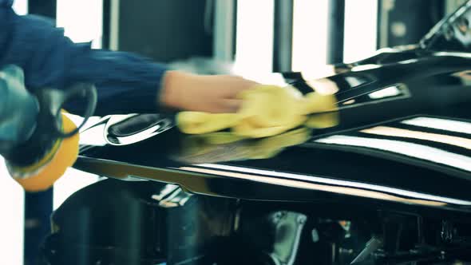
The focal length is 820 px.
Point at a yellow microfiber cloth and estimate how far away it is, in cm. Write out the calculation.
Location: (266, 113)
Edges: (178, 123), (336, 105)
Size in pixels = sqrt((336 - 178)^2 + (123 - 105)^2) = 159 px
True size ≈ 27.0 cm
Depth = focal length * true size / size in pixels = 820 * 27.0 / 159 = 139.2 cm
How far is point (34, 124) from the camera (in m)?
1.38
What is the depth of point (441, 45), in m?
1.83
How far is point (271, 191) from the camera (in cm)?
126.3
